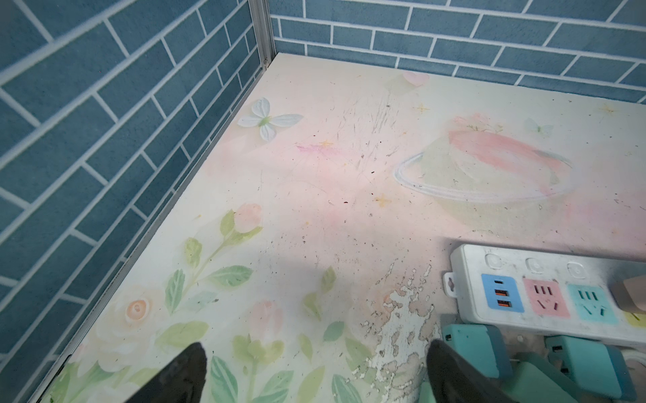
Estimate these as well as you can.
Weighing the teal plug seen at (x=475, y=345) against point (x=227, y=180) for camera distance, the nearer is the teal plug seen at (x=475, y=345).
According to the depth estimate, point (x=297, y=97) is 46.0 cm from the camera.
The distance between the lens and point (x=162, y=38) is 32.3 cm.
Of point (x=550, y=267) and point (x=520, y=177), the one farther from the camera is point (x=520, y=177).
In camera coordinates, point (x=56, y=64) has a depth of 22.6 cm.
